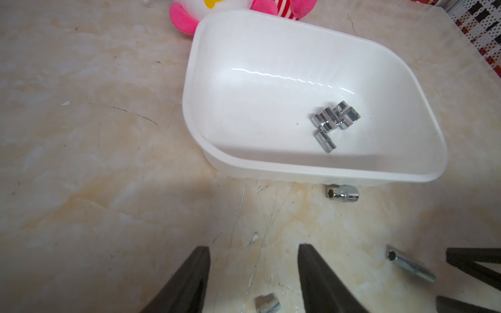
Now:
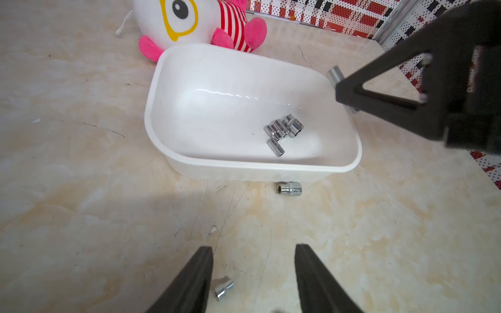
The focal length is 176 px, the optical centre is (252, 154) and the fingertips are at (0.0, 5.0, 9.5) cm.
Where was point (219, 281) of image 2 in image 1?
[263, 300]
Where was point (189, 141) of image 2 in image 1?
[225, 131]
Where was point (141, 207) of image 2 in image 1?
[176, 206]
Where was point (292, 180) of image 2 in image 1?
[346, 184]
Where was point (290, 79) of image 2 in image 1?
[348, 56]
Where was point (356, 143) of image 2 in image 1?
[440, 144]
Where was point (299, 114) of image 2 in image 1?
[353, 101]
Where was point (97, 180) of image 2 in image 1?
[129, 173]
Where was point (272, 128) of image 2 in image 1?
[321, 118]
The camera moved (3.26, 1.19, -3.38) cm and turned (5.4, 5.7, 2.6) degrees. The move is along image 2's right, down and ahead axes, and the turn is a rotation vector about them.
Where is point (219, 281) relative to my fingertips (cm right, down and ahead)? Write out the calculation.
Match in image 1: (263, 300)
Lens distortion: small
Without the rotation = (263, 300) rotated by (-5.4, -5.7, -2.6) degrees = (253, 330)
Shift in y = 330 - 281 = 49 px
Pixels from centre = 330 - 154 = 176 px
Depth = (focal length × move down - pixels from centre × move ahead) / shift = (176 × 1.19 - 176 × (-3.38)) / 49 = (209.44 - (-594.88)) / 49 = 804.32 / 49 = 16.4 cm
Right of the camera ≈ -3.1 cm
Down from the camera ≈ 11.1 cm
From the fingertips = (right, down, depth) - fingertips = (-3.1, 11.1, 16.4) - (0.0, 5.0, 9.5) = (-3.1, 6.1, 6.9) cm
If I closed now, would that point be between the fingertips? no
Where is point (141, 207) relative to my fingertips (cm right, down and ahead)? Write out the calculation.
Match in image 1: (176, 206)
Lens distortion: small
Without the rotation = (176, 206) rotated by (-5.4, -5.7, -2.6) degrees = (154, 232)
Shift in y = 232 - 207 = 25 px
Pixels from centre = 232 - 154 = 78 px
Depth = (focal length × move down - pixels from centre × move ahead) / shift = (176 × 1.19 - 78 × (-3.38)) / 25 = (209.44 - (-263.64)) / 25 = 473.08 / 25 = 18.9 cm
Right of the camera ≈ -12.0 cm
Down from the camera ≈ 5.3 cm
From the fingertips = (right, down, depth) - fingertips = (-12.0, 5.3, 18.9) - (0.0, 5.0, 9.5) = (-12.0, 0.3, 9.4) cm
If I closed now, would that point be between the fingertips? no
